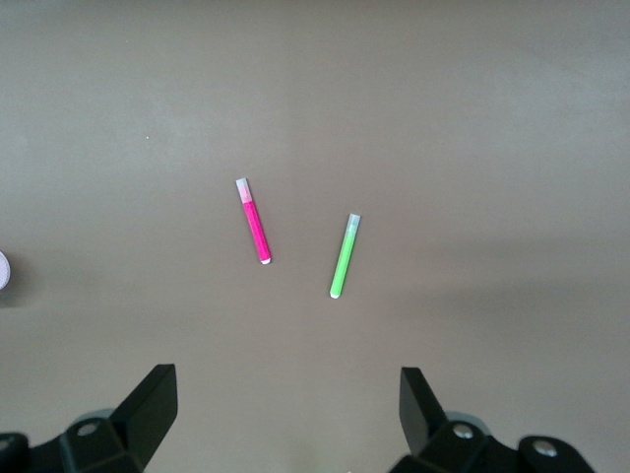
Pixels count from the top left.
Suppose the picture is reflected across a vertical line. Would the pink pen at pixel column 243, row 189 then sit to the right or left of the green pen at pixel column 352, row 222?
right

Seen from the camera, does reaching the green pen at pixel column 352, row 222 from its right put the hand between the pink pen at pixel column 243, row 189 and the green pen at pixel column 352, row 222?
no

